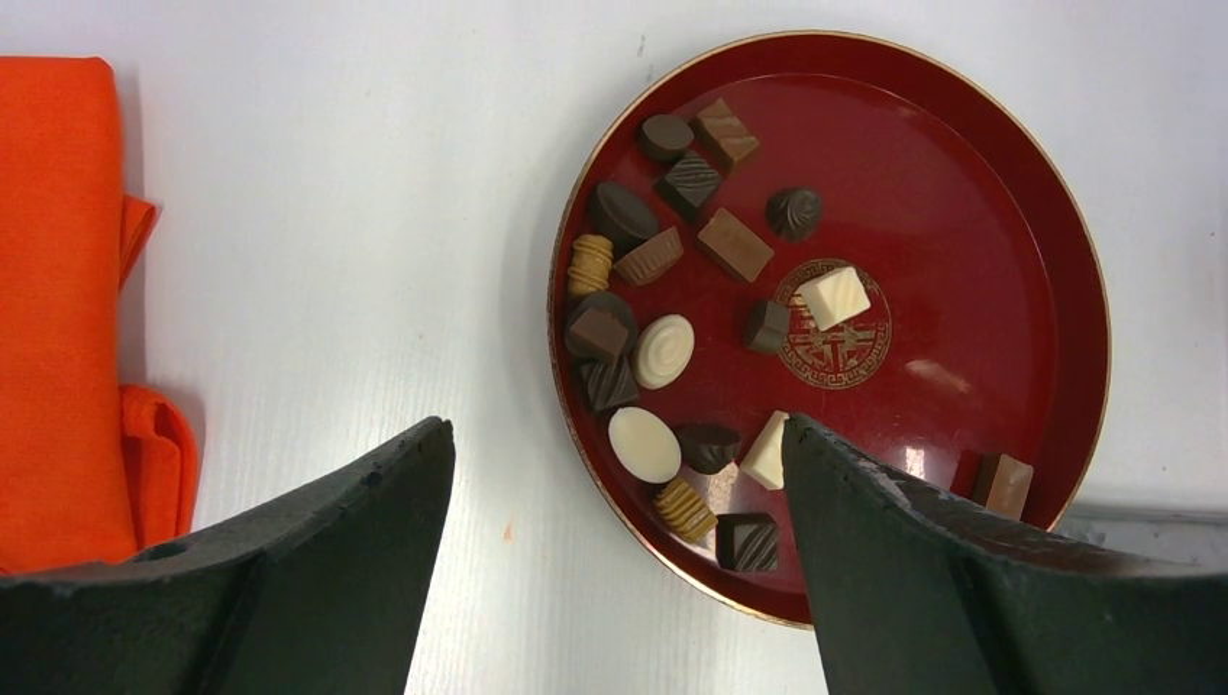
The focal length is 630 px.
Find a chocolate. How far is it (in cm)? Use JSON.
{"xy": [730, 245], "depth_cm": 30.9}
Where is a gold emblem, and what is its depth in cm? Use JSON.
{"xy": [833, 358], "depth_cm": 33.0}
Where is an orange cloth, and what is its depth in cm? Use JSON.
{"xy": [96, 437], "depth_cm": 25.4}
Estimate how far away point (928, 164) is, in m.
0.352
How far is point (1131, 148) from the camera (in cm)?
38.2
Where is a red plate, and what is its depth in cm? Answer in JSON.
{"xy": [960, 375], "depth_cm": 34.2}
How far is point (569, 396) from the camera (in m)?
0.288
